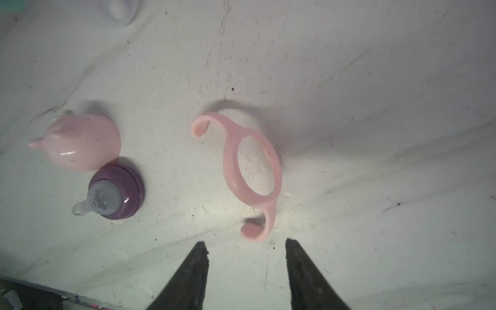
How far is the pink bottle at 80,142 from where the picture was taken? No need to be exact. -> about 189 mm
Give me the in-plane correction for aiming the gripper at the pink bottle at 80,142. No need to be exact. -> left 180 mm, up 11 mm
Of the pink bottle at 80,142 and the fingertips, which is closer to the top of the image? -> the pink bottle at 80,142
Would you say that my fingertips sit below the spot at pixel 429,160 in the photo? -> yes
